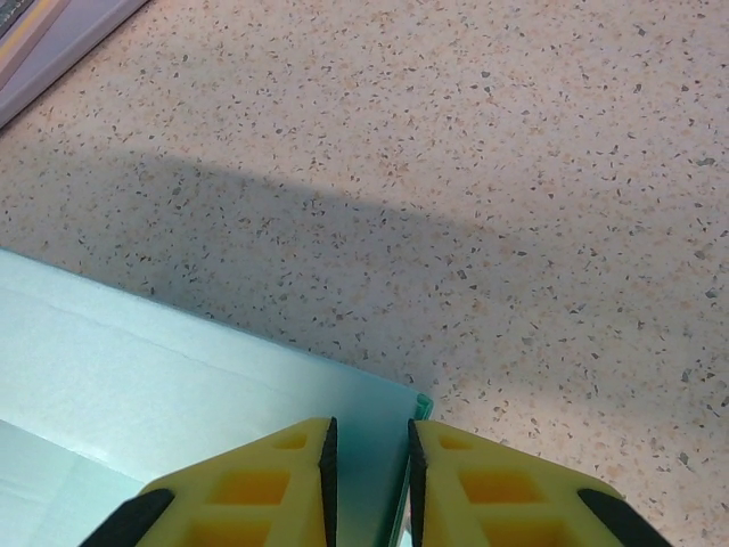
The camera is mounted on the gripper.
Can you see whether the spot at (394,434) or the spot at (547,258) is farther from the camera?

spot at (547,258)

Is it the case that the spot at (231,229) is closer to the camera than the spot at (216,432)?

No.

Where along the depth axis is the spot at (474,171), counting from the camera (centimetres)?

21.3

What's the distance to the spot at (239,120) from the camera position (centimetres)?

24.1

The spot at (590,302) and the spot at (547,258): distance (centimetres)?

2.6

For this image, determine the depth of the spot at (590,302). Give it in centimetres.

19.1

